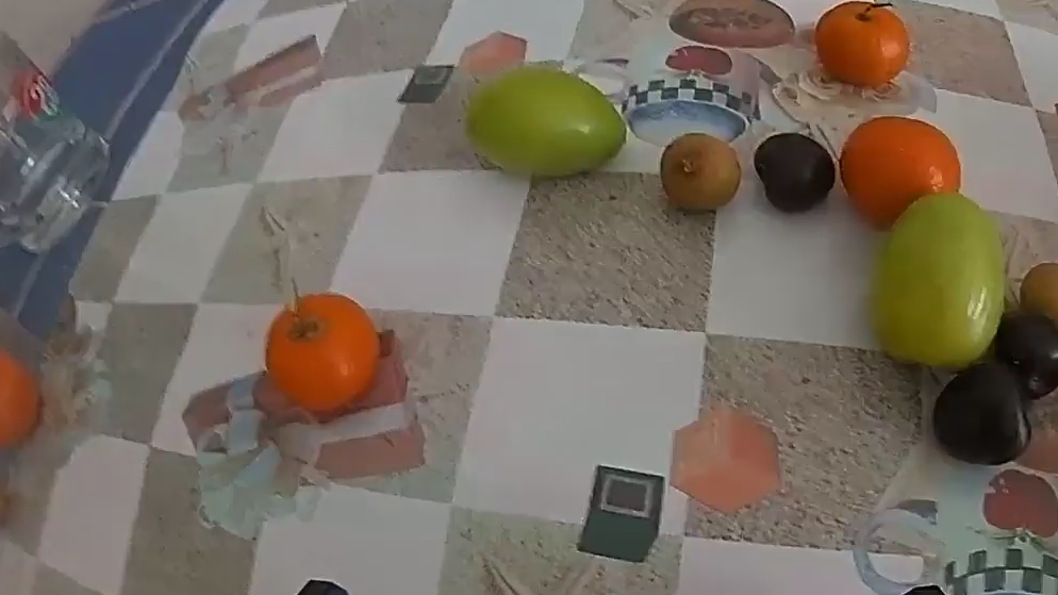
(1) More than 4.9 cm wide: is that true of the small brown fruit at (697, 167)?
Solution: No.
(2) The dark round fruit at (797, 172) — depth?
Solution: 19.4 cm.
